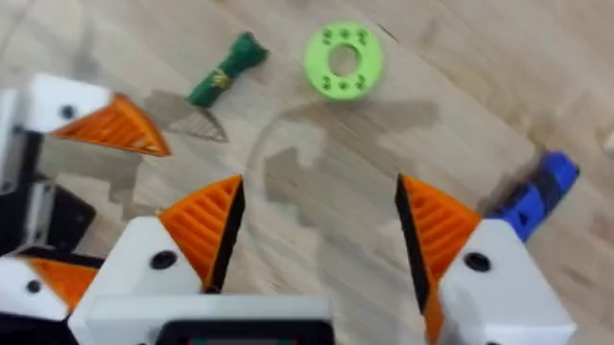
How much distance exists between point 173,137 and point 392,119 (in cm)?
26.6

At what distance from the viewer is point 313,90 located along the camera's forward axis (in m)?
0.416

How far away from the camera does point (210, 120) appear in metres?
0.420

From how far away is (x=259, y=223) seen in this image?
0.440 m

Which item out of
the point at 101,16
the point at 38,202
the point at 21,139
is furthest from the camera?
the point at 101,16

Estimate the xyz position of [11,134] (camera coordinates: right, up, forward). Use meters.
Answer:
(-0.200, 0.022, 0.234)

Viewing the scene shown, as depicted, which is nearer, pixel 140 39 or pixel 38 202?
pixel 38 202

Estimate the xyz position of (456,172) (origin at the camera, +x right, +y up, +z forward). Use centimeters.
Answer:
(17.9, -0.6, 43.5)

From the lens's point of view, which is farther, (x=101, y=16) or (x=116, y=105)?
(x=101, y=16)

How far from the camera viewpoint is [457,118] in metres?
0.425

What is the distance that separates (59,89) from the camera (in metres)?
0.241

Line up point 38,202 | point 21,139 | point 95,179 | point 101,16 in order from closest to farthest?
point 21,139
point 38,202
point 101,16
point 95,179

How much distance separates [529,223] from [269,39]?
369mm

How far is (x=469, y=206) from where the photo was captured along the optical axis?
44.2cm

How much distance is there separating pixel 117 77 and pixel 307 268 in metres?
0.327

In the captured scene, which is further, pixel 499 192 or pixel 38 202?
pixel 499 192

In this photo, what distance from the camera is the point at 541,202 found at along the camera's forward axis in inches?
15.89

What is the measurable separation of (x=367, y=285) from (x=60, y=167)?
40.8 centimetres

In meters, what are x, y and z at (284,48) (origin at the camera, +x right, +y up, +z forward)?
(-0.032, 0.139, 0.409)

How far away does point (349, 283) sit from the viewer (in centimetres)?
45.4

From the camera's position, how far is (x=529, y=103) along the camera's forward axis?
0.424 metres

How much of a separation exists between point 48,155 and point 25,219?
7.55 inches

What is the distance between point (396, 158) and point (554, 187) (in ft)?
0.589
